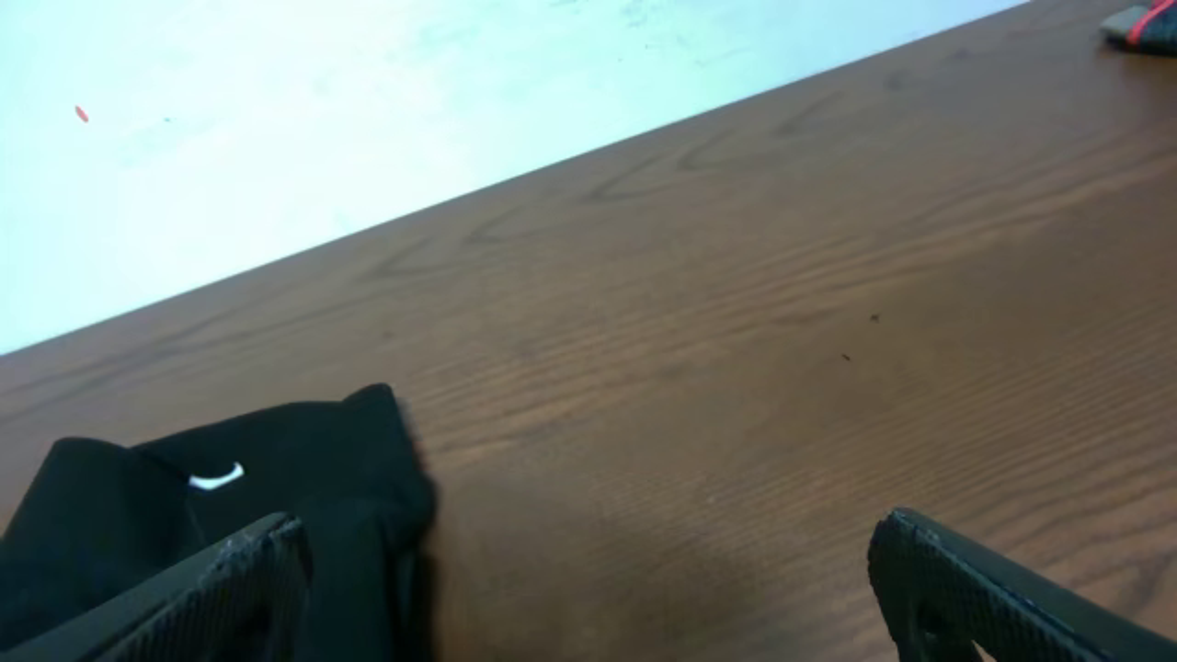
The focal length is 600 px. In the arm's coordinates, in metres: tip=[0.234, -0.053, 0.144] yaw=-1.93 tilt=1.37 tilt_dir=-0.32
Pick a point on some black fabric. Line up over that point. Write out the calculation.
Black fabric: at (113, 521)
Where the gripper would land: below the picture
Error right in the picture ≈ -0.234 m
Error up in the picture ≈ 0.101 m
Picture right, in the arm's axes = (cos(yaw), sin(yaw)) = (cos(-1.93), sin(-1.93)) = (-0.352, -0.936)
Picture up, in the arm's axes = (-sin(yaw), cos(yaw)) = (0.936, -0.352)
Move = error right × picture right + error up × picture up = -0.234 × (-0.352, -0.936) + 0.101 × (0.936, -0.352) = (0.177, 0.183) m
Target = tip + move = (0.234, -0.053) + (0.177, 0.183) = (0.411, 0.130) m
Distance to move = √(0.177² + 0.183²) = 0.255 m
Lined up already (within 0.02 m)? 0.255 ≥ 0.02, so no
